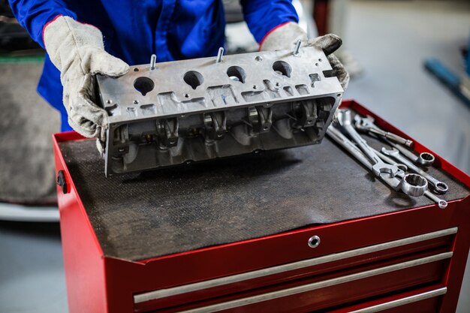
Work out how far the leather work glove at pixel (82, 71) is from the camera's viewpoint. -> roughly 1.40 m
Find the distance between the aluminum engine part and the camera. -> roughly 1.40 m
How far away does the shiny chrome tool at pixel (394, 182) sit from the point where this was shot? -> roughly 1.48 m
Given point (135, 13) and point (369, 217), return the one closer to the camera. -> point (369, 217)
Estimate the camera's range to the drawer pull at pixel (284, 268). -> roughly 1.37 m
